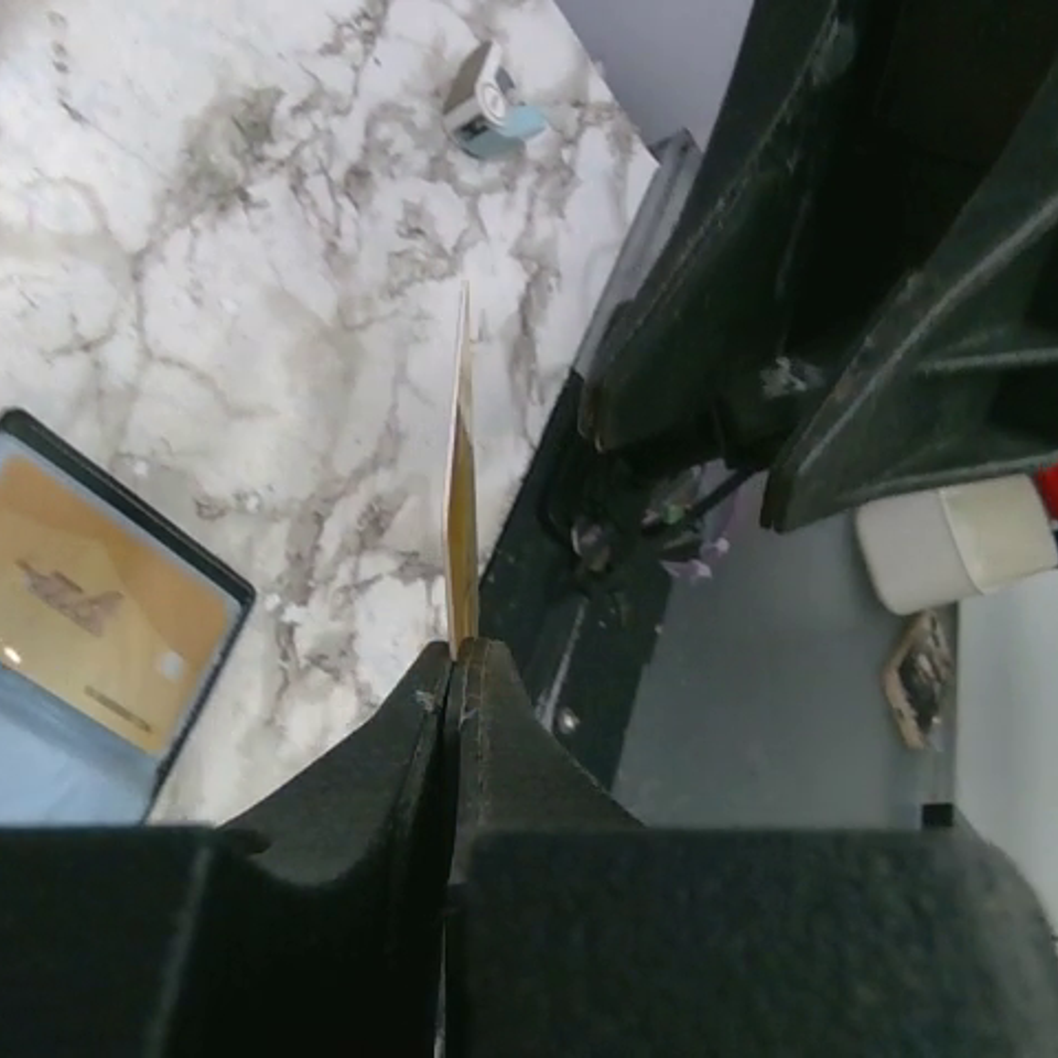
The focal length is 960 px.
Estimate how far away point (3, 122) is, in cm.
31.8
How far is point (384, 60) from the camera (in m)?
0.484
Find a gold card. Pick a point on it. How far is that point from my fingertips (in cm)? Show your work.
Where the fingertips would meet: pixel (458, 660), depth ≈ 14.9 cm
Gold card: pixel (51, 585), depth ≈ 28.5 cm
Ahead = object depth - fingertip depth = 28.5 - 14.9 = 13.6 cm
Right of the fingertips ≈ -12.8 cm
Down from the fingertips ≈ -0.5 cm
Total distance = sqrt(ahead^2 + right^2 + down^2) = sqrt(13.6^2 + (-12.8)^2 + (-0.5)^2) = 18.7 cm
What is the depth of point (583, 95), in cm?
63.9
